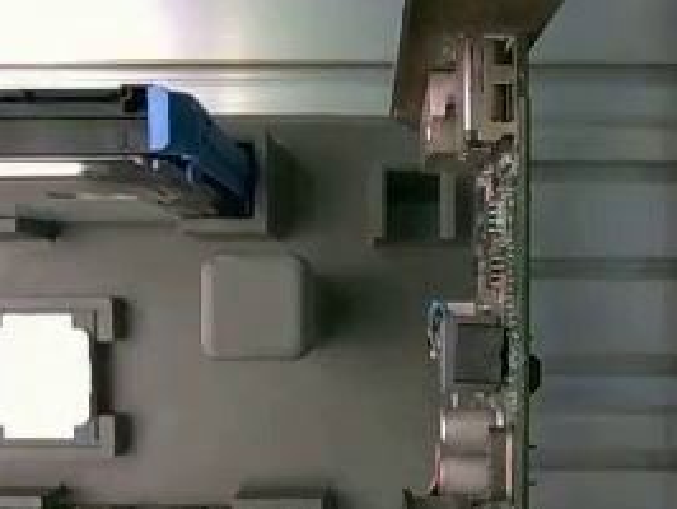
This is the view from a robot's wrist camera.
1. Tell me the distance from the camera to the gpu @ <487, 342>. Measure in centimetres.
14
2. Pick the nearer of pixel <579, 505> and pixel <489, 428>.
pixel <489, 428>
3. I need the actual distance from the fixture @ <199, 492> to the gpu @ <487, 342>, not the on-screen one. Measure in centimetres.
29
